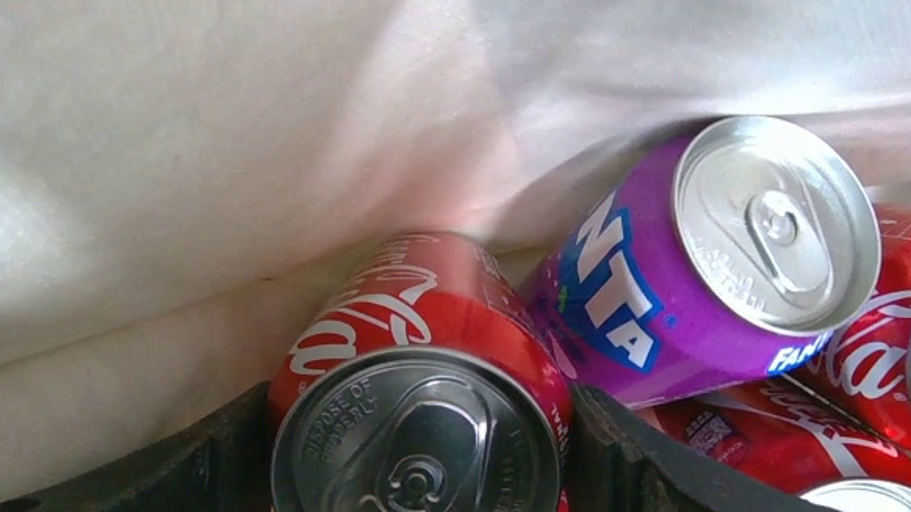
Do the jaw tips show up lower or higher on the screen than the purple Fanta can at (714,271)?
Lower.

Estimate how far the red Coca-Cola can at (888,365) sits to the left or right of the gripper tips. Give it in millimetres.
Right 112 mm.

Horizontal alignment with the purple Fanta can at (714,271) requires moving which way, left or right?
Right.

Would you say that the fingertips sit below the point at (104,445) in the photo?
No.

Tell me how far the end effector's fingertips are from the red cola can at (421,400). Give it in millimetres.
42 mm.

